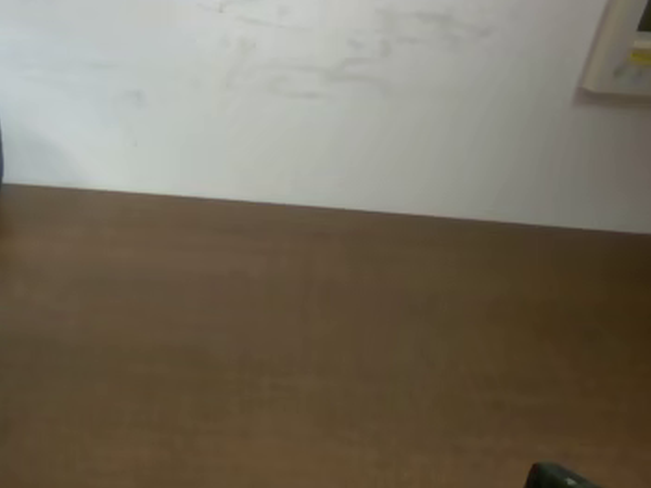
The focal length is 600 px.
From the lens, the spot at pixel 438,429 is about 36.6 centimetres away.
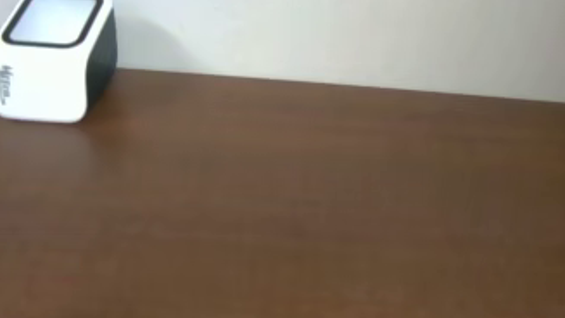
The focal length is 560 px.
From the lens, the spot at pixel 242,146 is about 49.6 centimetres away.
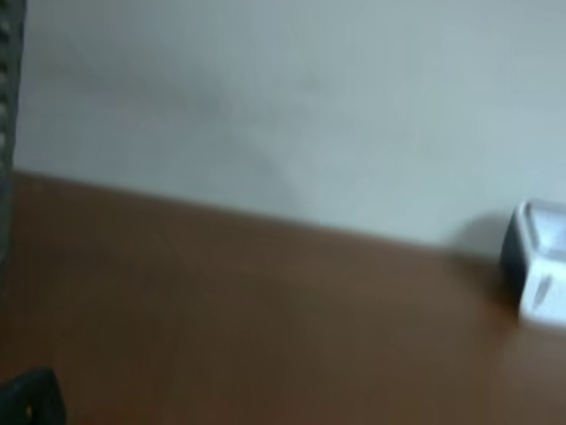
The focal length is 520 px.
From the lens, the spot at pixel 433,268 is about 58.8 centimetres away.
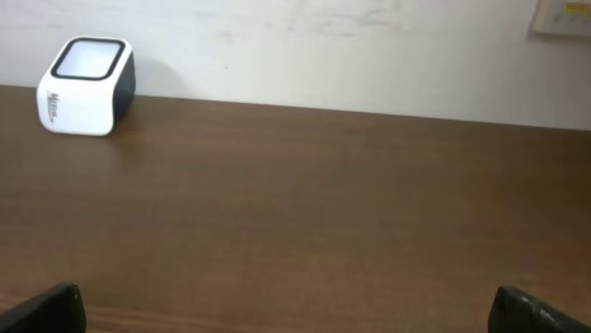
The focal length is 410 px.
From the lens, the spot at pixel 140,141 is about 49.5 centimetres away.
